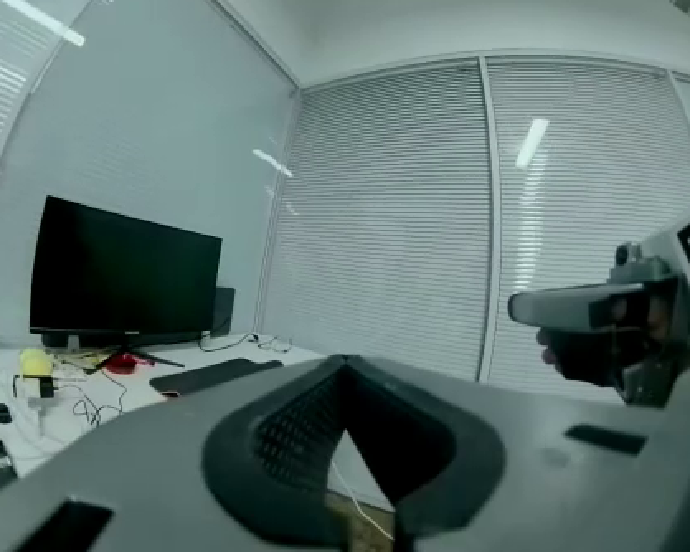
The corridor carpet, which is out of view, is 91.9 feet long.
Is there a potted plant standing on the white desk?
No, there is not.
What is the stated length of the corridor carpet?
The corridor carpet is stated to be 91.9 feet long.
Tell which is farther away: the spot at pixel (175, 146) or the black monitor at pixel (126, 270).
the spot at pixel (175, 146)
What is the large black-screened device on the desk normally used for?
It is normally used for displaying visual output from a computer.
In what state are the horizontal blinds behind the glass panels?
Lowered and closed.
